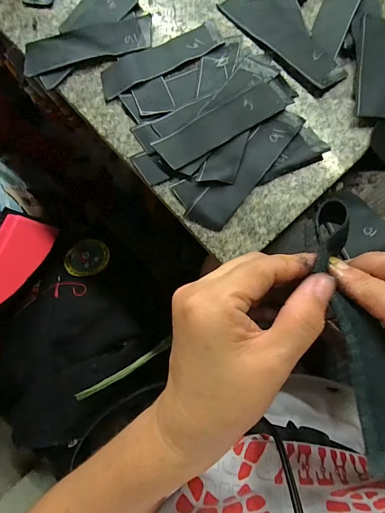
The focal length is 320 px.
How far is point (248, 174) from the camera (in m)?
0.26
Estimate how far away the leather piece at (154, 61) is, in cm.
28.4
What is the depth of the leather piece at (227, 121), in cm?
26.3
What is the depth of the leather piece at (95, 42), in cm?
28.9
